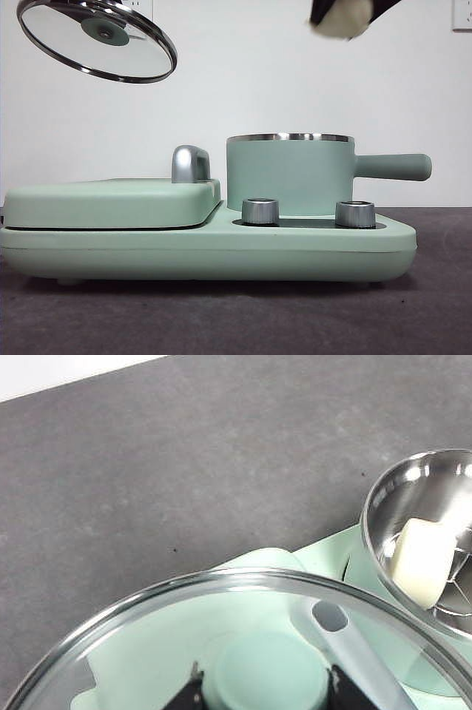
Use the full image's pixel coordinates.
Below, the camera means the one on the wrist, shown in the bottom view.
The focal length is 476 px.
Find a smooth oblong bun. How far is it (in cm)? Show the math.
Position in the image: (422, 561)
Endpoints: (392, 556), (449, 570)
Span in pixels = sqrt((449 - 392)^2 + (570 - 556)^2) = 59 px
Physical span ≈ 3.9 cm
Depth = focal length * physical span / span in pixels = 476 * 3.9 / 59 = 31.5 cm
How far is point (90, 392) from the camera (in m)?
0.580
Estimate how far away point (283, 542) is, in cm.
47.5
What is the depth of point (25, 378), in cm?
55.9
